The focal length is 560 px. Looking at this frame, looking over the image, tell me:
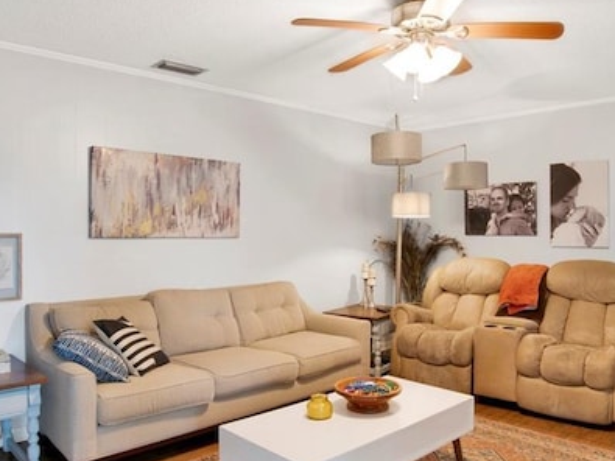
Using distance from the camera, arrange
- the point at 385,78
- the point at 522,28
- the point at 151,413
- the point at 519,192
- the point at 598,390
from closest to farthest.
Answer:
the point at 522,28 < the point at 151,413 < the point at 598,390 < the point at 385,78 < the point at 519,192

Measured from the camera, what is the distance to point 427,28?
8.40 ft

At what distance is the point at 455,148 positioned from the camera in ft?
18.6

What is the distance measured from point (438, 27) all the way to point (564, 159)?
9.77 feet

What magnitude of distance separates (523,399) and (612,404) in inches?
22.3

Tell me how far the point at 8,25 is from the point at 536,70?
11.1 feet

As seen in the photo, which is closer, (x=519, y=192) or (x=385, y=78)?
(x=385, y=78)

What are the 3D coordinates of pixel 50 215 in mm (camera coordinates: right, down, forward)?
(-1627, -93, 3591)

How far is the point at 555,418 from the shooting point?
3819 mm

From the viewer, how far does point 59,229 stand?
11.9 ft

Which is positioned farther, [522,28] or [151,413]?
[151,413]

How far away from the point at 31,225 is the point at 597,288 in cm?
399

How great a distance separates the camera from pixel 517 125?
524 centimetres

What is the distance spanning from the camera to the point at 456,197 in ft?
18.7

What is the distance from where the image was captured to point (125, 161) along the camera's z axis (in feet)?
12.8

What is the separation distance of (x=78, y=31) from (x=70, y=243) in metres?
1.32

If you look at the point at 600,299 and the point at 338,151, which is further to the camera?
the point at 338,151

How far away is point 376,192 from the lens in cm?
590

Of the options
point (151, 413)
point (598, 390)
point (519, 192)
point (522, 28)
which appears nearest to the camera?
point (522, 28)

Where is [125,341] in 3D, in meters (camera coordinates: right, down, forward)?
(-1.05, 0.64, 3.25)

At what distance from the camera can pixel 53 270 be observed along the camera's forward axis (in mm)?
3601

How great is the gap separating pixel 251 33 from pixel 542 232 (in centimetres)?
330

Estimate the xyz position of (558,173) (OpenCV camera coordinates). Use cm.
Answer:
(226, -51, 498)
